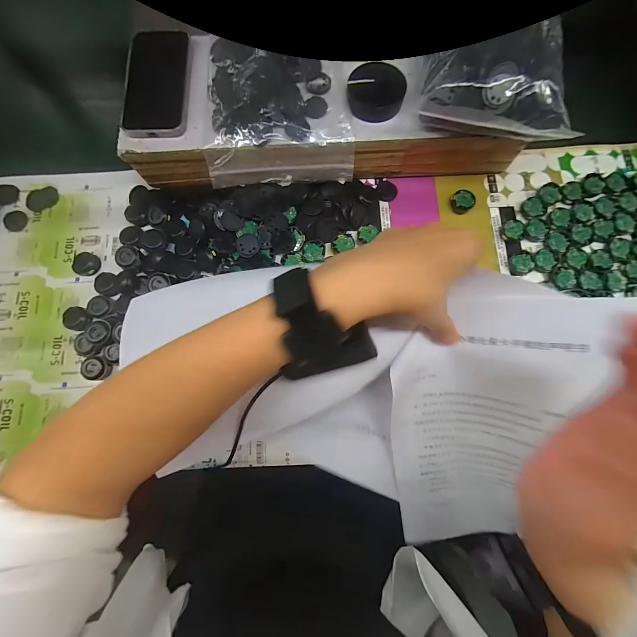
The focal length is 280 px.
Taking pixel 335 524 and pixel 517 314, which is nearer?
pixel 517 314

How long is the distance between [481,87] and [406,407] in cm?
33.4

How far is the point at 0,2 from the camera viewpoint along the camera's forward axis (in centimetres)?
54.5

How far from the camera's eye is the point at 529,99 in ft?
0.927

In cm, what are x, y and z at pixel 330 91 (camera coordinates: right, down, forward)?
(1.5, -27.9, 34.2)

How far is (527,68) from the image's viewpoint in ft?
0.908

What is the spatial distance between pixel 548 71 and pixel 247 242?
36.0cm

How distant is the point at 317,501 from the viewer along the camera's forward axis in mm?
346

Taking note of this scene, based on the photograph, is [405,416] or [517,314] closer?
[517,314]

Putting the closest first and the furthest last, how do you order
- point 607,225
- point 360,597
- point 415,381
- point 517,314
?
point 517,314
point 415,381
point 360,597
point 607,225

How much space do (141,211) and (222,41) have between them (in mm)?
234

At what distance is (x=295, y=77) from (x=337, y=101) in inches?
2.15

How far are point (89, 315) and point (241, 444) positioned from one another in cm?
24.7

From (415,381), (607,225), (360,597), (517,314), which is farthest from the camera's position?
(607,225)

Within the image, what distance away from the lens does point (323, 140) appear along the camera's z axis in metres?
0.327

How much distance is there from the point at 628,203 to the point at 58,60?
1097mm

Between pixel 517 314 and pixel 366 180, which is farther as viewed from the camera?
pixel 366 180

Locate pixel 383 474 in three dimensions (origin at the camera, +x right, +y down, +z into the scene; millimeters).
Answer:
(76, 182, 325)

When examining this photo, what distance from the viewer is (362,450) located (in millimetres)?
329

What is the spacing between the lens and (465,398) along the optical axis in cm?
26.9

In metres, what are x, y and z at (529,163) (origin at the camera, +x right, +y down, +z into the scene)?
(0.296, -0.218, 0.391)

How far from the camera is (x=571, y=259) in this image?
35.6 centimetres

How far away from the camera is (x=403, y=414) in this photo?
0.939 ft
